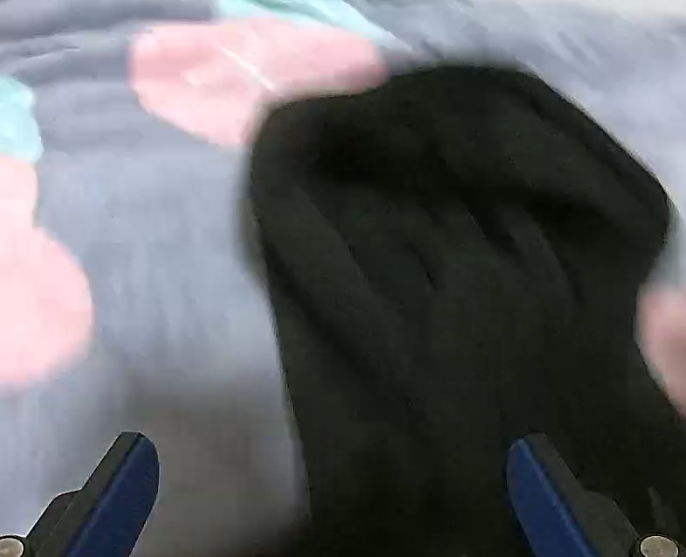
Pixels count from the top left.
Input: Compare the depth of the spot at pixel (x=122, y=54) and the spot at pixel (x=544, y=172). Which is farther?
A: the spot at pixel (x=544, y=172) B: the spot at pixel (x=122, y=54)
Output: B: the spot at pixel (x=122, y=54)
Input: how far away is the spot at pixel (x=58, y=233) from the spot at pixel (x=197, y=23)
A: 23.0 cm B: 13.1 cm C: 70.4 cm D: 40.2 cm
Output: A: 23.0 cm
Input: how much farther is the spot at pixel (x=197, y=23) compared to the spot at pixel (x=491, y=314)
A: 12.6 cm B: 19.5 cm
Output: A: 12.6 cm
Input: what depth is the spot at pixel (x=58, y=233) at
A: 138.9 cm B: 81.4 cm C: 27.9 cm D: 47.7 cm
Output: C: 27.9 cm
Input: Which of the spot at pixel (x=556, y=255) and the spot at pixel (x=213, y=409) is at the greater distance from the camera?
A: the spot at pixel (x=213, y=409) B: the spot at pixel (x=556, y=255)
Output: B: the spot at pixel (x=556, y=255)
